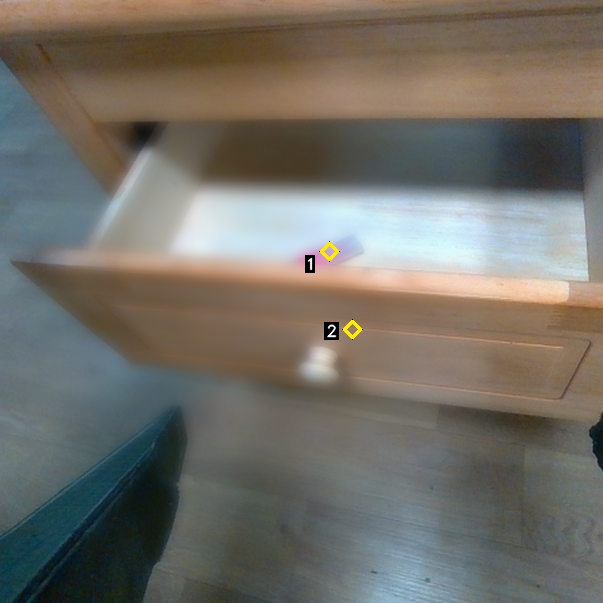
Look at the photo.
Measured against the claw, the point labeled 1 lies left.
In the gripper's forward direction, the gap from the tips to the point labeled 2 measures 16 centimetres.
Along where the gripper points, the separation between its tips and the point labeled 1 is 28 centimetres.
